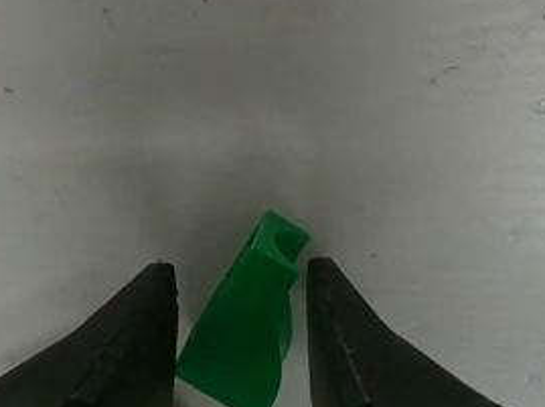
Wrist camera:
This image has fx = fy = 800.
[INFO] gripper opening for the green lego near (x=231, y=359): 15 millimeters.
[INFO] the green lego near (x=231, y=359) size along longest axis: 35 millimeters.
